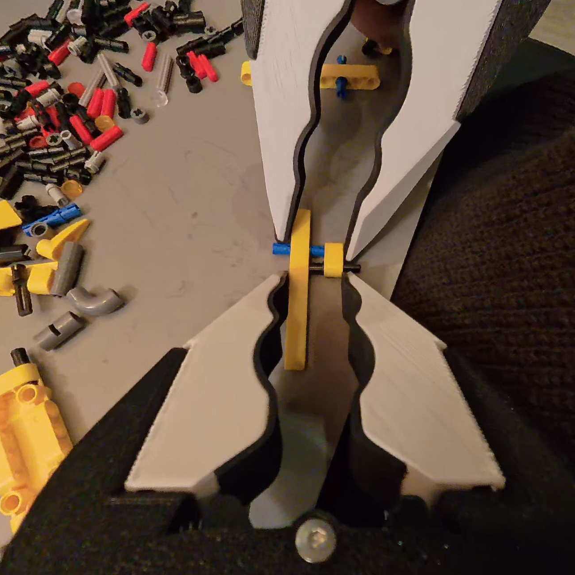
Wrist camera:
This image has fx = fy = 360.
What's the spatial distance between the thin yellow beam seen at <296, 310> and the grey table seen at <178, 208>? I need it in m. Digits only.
0.075
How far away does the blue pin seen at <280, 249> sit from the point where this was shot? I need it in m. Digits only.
0.158
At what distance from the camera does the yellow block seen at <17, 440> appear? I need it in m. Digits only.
0.140
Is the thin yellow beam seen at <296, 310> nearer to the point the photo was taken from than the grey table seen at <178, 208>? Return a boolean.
true
